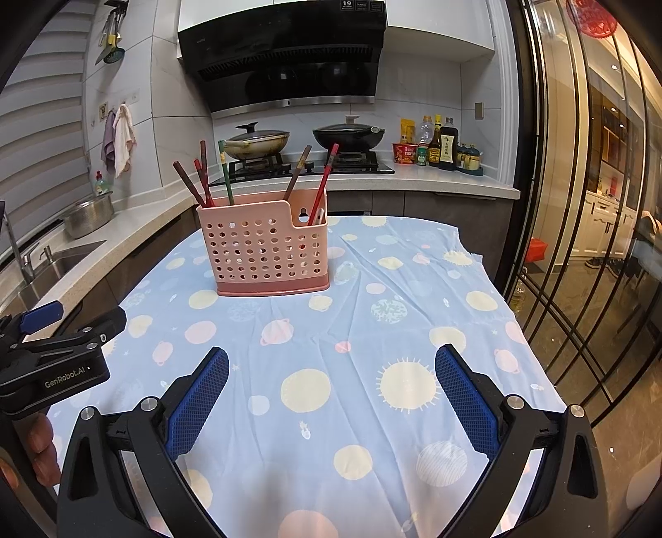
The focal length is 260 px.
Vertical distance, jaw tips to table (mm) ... 131
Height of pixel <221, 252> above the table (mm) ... 75
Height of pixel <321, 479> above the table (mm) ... 0
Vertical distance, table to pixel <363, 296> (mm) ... 0
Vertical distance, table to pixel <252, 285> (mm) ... 15
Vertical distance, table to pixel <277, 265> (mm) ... 46
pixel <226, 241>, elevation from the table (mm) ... 91
